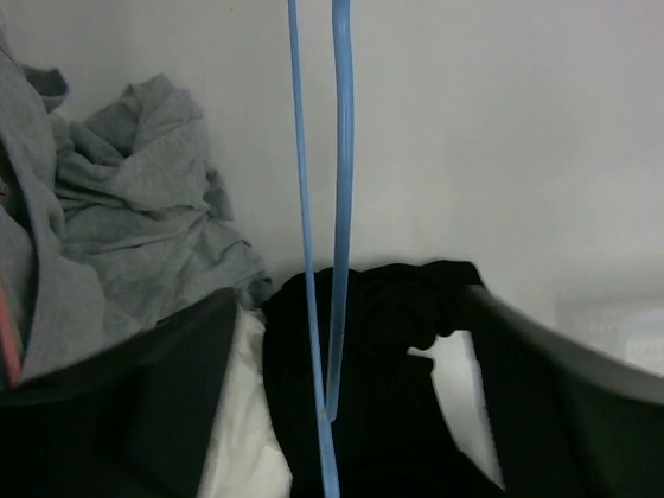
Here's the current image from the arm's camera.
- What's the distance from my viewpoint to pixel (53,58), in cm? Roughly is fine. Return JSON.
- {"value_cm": 49}
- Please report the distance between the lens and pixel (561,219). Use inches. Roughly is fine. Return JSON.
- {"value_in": 21}
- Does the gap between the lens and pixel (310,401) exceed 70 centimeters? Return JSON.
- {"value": false}
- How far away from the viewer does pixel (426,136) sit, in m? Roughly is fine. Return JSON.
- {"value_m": 0.52}
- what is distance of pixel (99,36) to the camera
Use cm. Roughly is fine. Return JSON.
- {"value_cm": 50}
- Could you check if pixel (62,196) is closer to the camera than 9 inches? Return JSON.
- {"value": false}
